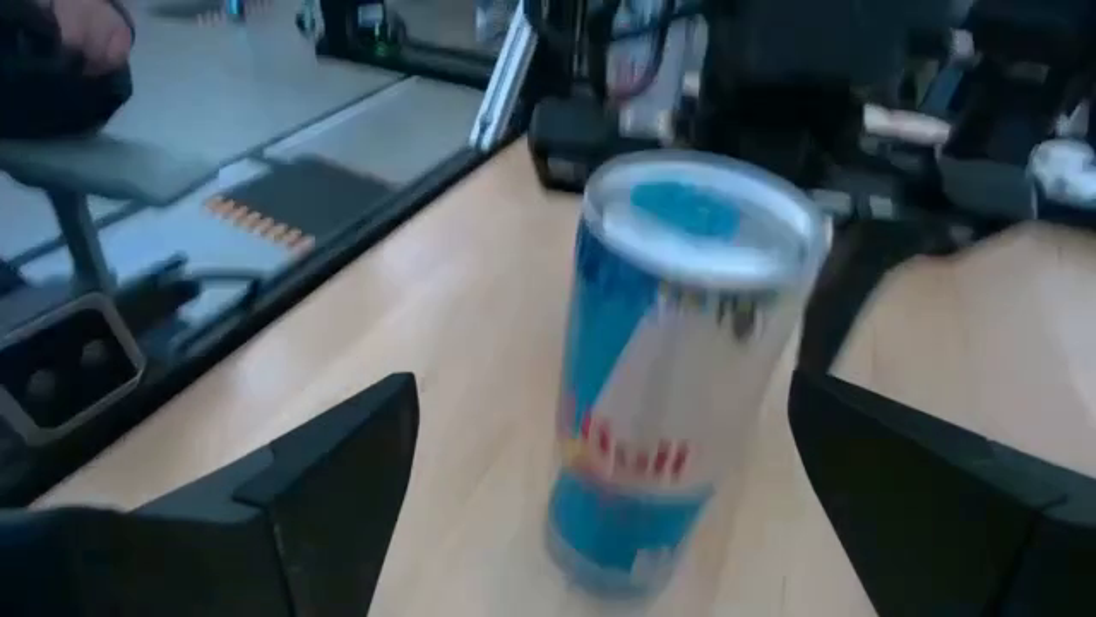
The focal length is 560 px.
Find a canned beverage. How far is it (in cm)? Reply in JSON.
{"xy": [702, 247], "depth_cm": 11.0}
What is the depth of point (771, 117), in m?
0.197
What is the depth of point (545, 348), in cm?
27.5
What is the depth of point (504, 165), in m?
0.432
